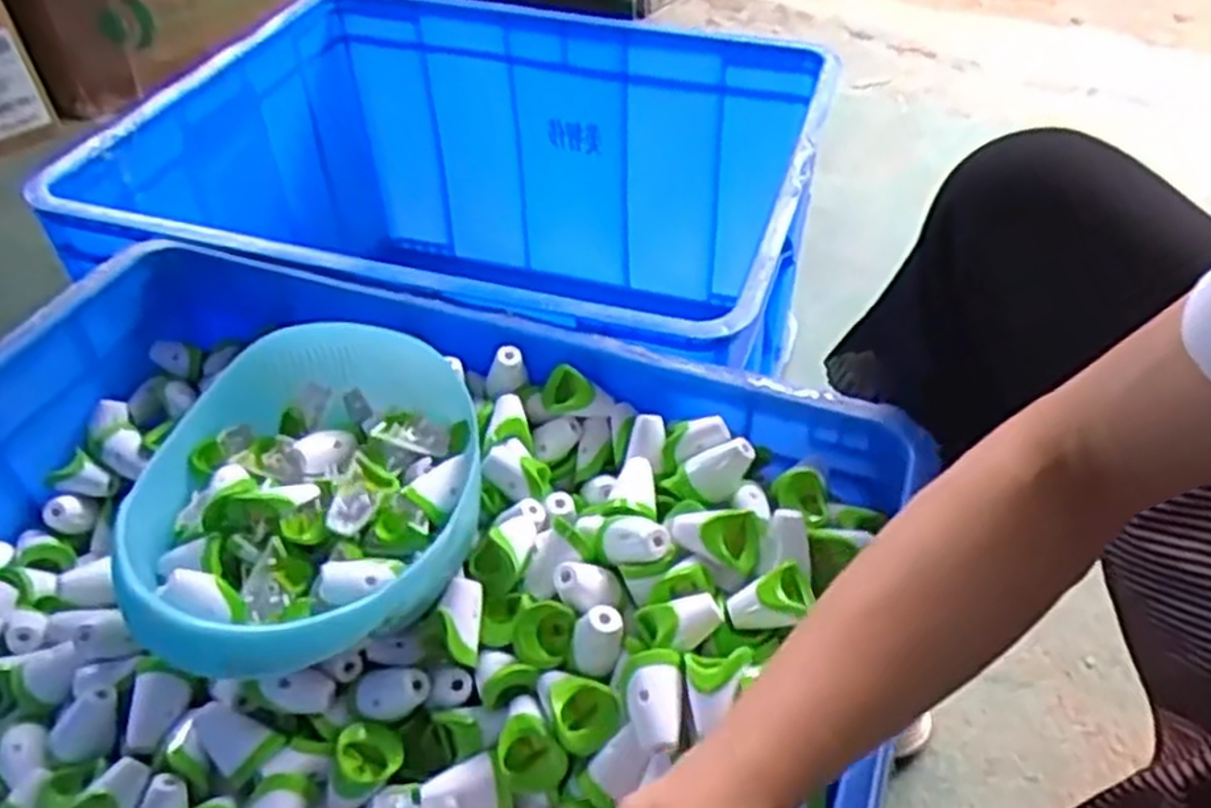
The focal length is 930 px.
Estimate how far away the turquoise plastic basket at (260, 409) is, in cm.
49.1
